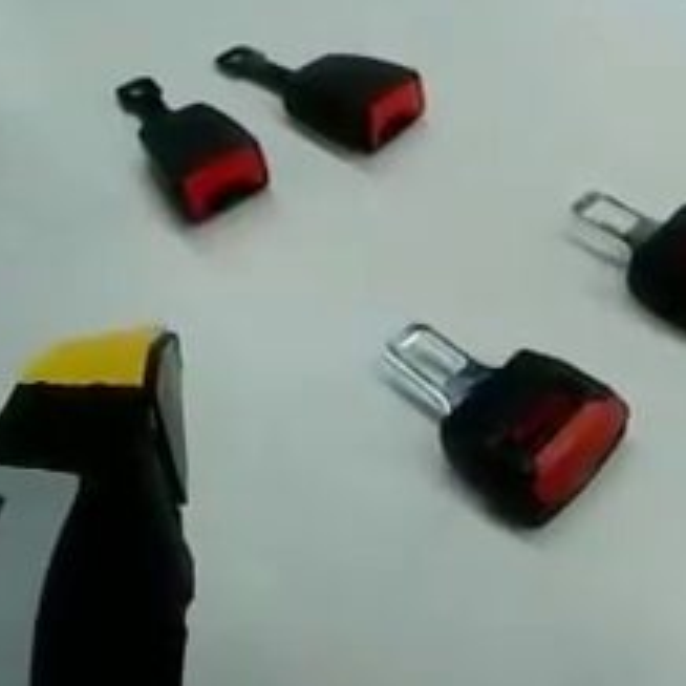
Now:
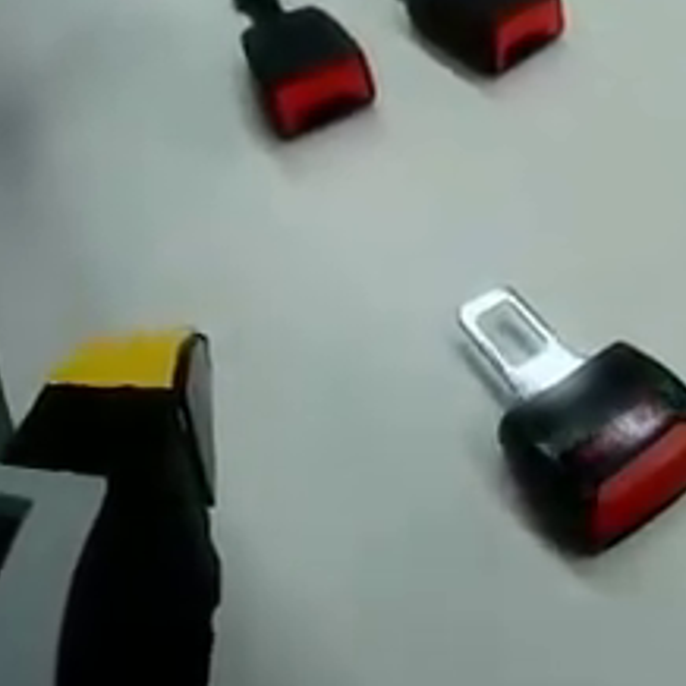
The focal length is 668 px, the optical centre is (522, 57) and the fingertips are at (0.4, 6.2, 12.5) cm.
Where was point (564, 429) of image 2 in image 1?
[497, 424]
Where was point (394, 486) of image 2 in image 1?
[355, 498]
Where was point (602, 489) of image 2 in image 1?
[539, 463]
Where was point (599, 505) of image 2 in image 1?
[538, 476]
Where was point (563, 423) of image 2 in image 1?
[494, 419]
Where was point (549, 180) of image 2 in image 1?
[433, 235]
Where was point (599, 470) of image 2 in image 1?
[534, 448]
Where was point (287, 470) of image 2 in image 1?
[257, 500]
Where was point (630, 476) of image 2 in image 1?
[560, 451]
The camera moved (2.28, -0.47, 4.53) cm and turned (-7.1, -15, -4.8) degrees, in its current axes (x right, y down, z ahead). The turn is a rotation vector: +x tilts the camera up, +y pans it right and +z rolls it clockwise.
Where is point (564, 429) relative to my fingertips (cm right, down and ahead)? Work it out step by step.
Match in image 1: (497, 424)
Lens distortion: significant, but it mostly cancels in the depth
With the camera's turn undone = (497, 424) rotated by (7.1, 15, 4.8) degrees = (644, 332)
Parallax in y = 332 - 429 = -97 px
Pixels from centre = 332 - 57 = 275 px
Depth = (focal length * move down - pixels from centre * move ahead) / parallax = (668 * (-0.47) - 275 * 4.53) / (-97) = (-313.96 - 1245.75) / (-97) = -1559.71 / (-97) = 16.1 cm
Right of the camera: about 1.1 cm
Down from the camera: about 10.1 cm
From the fingertips = (right, down, depth) - fingertips = (1.1, 10.1, 16.1) - (0.4, 6.2, 12.5) = (0.7, 3.9, 3.6) cm
Would the fingertips close on that exact spot? no
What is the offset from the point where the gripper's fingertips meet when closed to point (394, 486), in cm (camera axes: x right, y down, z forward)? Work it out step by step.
Match in image 1: (355, 498)
Lens distortion: too large to triangulate
Estimated depth: about 16.4 cm
Right of the camera: about -3.8 cm
Down from the camera: about 12.6 cm
From the fingertips = (right, down, depth) - fingertips = (-3.8, 12.6, 16.4) - (0.4, 6.2, 12.5) = (-4.2, 6.4, 3.9) cm
Would the fingertips close on that exact spot? no
